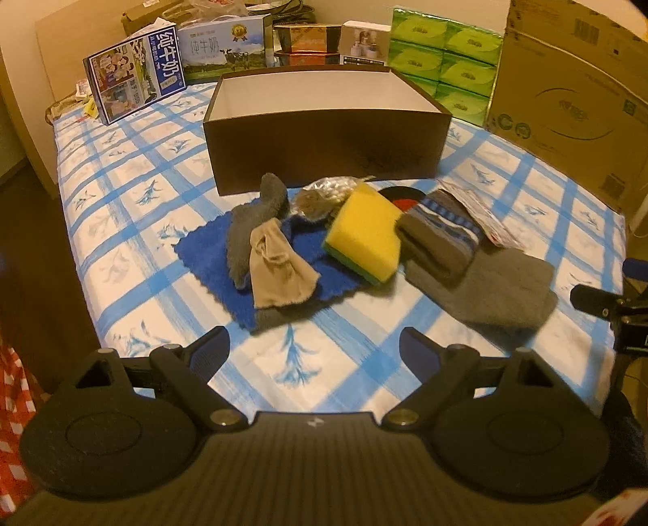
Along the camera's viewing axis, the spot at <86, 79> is ninety-three centimetres out.
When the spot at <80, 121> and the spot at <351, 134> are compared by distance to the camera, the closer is the spot at <351, 134>.
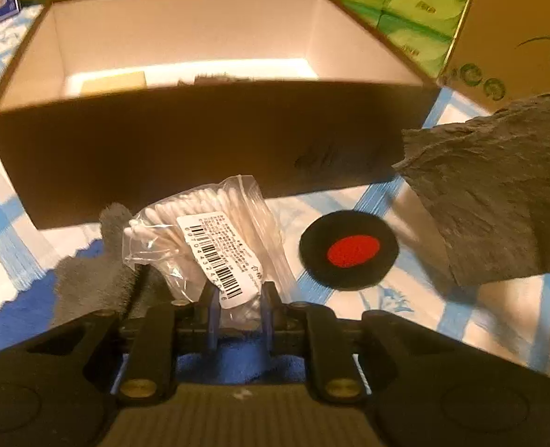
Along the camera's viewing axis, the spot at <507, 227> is twenty centimetres out.
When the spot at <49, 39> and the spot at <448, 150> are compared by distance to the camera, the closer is the spot at <448, 150>.
